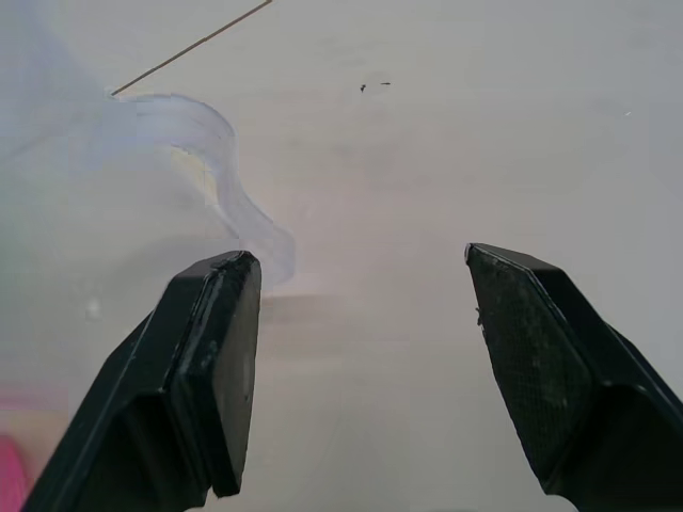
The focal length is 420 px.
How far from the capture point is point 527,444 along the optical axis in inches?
2.84

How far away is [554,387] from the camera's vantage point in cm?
6.4

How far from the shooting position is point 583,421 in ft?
0.192

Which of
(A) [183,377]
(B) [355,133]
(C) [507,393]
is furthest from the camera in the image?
(B) [355,133]

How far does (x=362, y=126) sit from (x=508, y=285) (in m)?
0.136

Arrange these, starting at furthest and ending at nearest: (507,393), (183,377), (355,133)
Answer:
(355,133) > (507,393) > (183,377)

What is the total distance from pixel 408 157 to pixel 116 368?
14.7cm

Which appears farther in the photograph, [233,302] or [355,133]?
[355,133]

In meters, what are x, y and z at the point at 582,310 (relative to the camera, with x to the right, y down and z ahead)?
(0.038, 0.009, 0.064)

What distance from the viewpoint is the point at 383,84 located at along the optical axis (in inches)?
8.13

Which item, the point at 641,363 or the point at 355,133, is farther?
the point at 355,133

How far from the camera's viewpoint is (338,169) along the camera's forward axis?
18.7 cm

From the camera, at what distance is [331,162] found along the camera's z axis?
18.9cm

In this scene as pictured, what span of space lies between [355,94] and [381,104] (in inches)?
0.62

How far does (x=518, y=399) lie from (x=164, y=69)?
0.854 ft

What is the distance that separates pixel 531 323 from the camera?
7.0 cm

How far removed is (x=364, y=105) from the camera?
0.203 meters

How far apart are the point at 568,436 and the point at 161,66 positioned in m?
0.277

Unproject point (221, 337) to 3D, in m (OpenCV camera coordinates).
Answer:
(-0.018, 0.013, 0.064)

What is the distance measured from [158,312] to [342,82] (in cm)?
18.0

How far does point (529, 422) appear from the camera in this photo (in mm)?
71

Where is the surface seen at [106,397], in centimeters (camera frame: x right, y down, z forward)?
(-3.2, 2.0, 5.7)

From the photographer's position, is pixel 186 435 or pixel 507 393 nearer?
pixel 186 435
